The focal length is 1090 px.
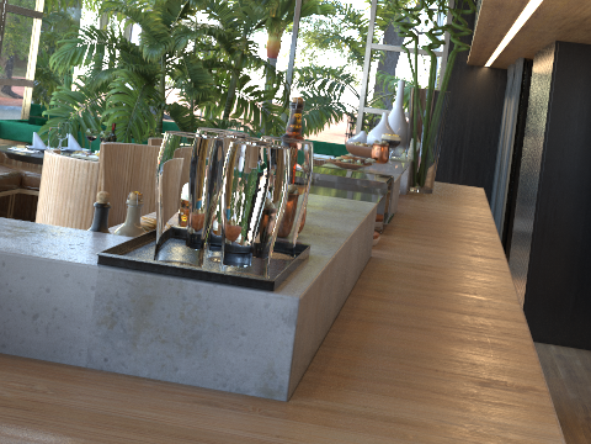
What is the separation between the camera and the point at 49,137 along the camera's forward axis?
8239 millimetres

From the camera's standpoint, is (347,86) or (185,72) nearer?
(185,72)

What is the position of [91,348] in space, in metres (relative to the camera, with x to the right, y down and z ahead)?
(-0.30, 0.18, 1.68)

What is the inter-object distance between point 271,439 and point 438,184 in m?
4.88

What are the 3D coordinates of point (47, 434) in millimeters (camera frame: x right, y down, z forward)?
(-299, 252, 1372)

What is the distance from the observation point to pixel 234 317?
64.5 inches

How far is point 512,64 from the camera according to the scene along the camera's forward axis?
1165 centimetres

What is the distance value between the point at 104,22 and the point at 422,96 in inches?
325

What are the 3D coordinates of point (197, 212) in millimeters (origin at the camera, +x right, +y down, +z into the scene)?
(-150, -16, 1697)

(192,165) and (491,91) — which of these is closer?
(192,165)

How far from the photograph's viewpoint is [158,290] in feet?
5.42

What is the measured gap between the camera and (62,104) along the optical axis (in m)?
9.88

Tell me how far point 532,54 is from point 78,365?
8264 millimetres

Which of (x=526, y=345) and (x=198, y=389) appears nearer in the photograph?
(x=198, y=389)

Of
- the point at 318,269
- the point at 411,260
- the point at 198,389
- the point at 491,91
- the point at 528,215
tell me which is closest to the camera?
the point at 198,389

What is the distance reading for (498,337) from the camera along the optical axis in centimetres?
228

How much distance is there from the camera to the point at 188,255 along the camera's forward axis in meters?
1.71

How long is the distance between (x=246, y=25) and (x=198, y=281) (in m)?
8.90

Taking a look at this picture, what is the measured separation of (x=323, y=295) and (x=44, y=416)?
0.64 metres

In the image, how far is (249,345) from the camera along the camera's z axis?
1.64 meters

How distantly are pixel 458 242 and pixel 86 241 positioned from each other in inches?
81.3

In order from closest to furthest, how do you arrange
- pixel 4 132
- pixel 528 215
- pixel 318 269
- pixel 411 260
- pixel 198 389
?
pixel 198 389 → pixel 318 269 → pixel 411 260 → pixel 528 215 → pixel 4 132

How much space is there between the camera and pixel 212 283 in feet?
5.40
